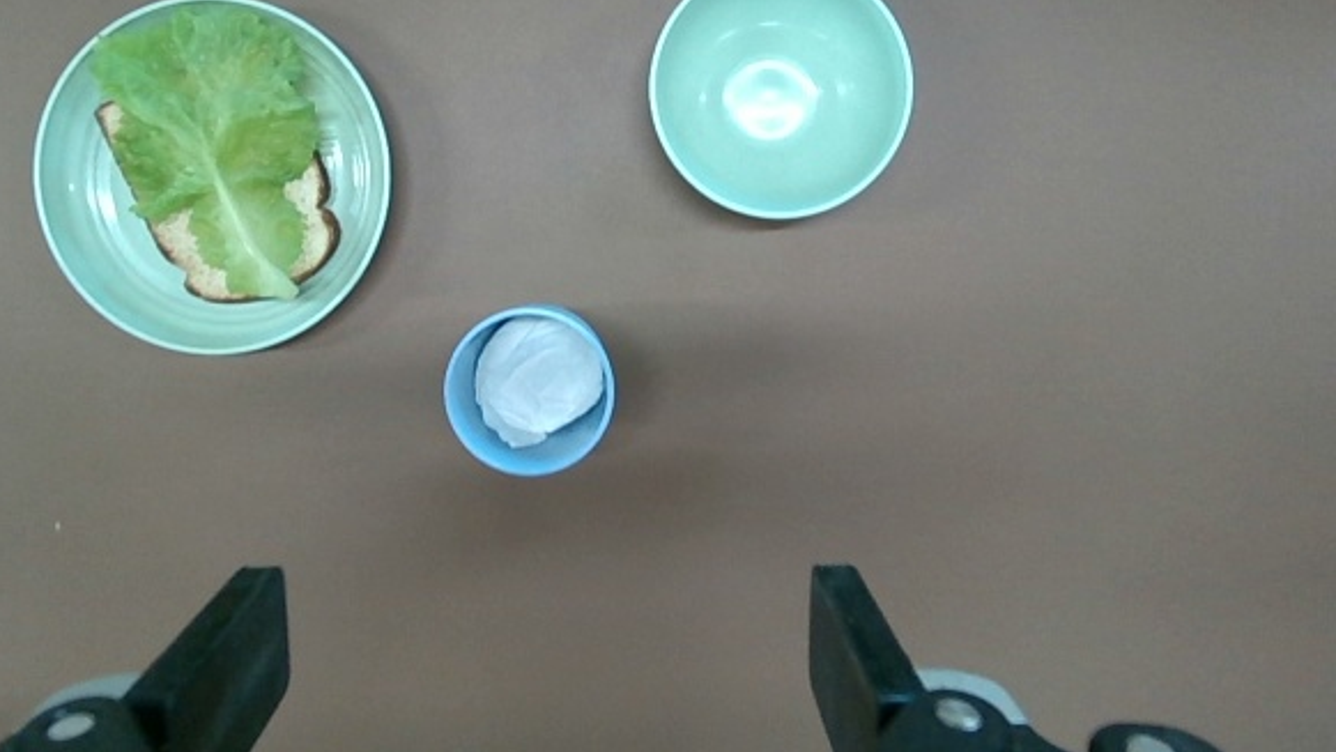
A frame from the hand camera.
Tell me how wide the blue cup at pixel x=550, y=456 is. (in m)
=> approx. 0.084 metres
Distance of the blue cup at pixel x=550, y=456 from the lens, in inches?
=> approx. 17.2 inches
